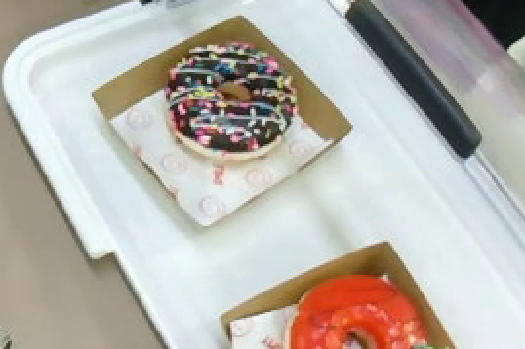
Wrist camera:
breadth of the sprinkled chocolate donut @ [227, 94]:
9 centimeters
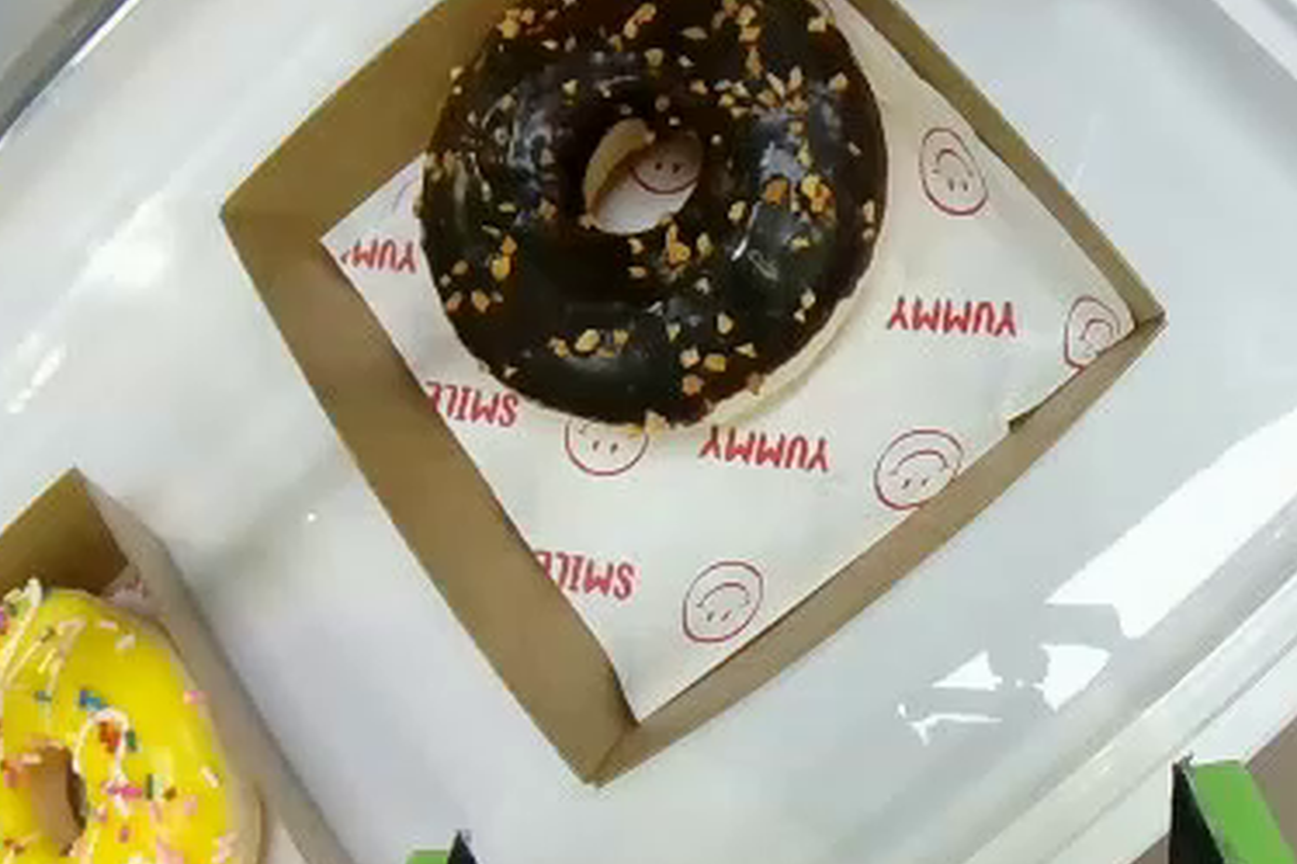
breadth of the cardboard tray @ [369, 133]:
13 centimeters
